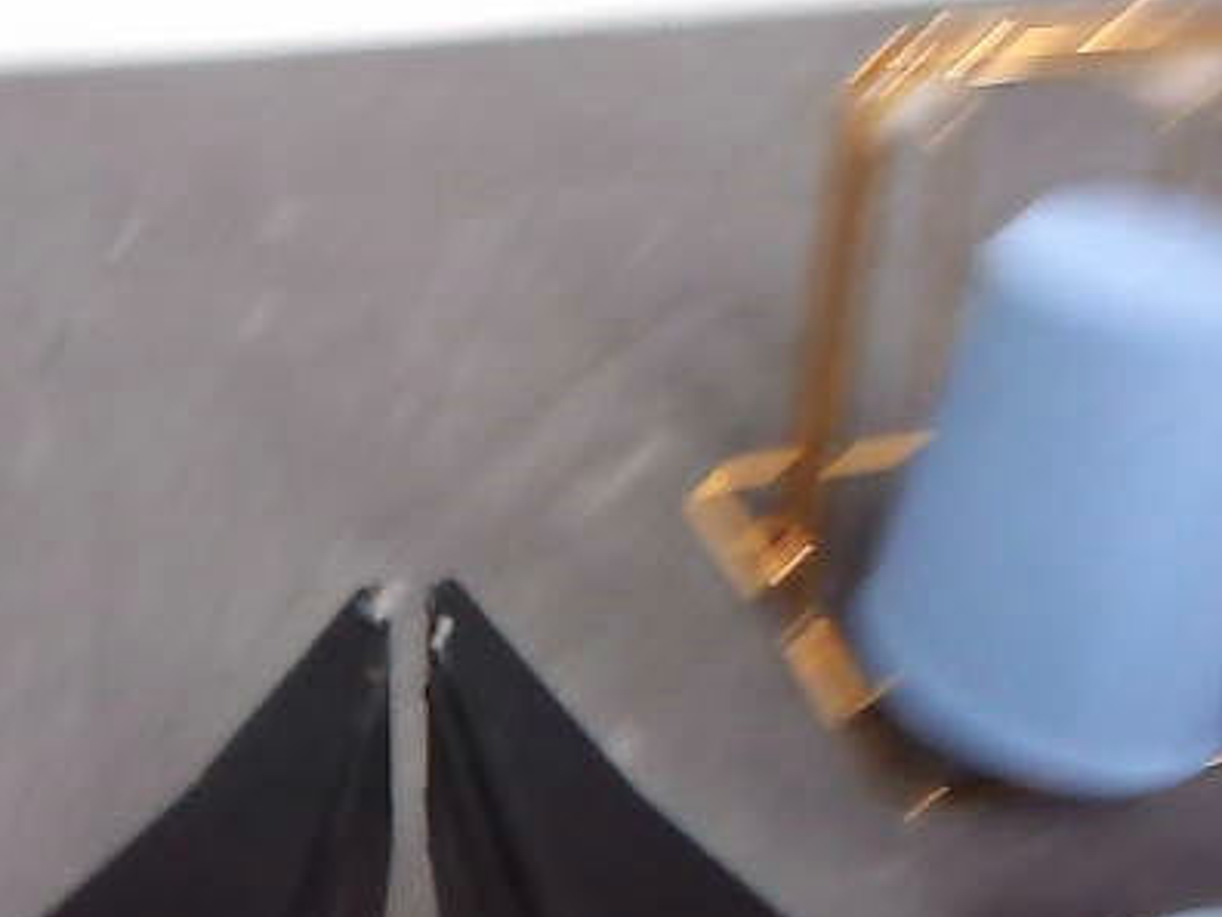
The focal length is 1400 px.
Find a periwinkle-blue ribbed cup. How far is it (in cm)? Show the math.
Position in the image: (1059, 609)
Endpoints: (1031, 787), (1135, 190)
Apparent size = √((1135 - 1031)² + (787 - 190)²) = 606 px
Actual size ≈ 12.9 cm
Depth = focal length · actual size / apparent size = 1400 · 12.9 / 606 = 29.8 cm
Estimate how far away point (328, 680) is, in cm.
10.3
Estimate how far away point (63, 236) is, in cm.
57.9
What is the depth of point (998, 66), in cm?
31.2
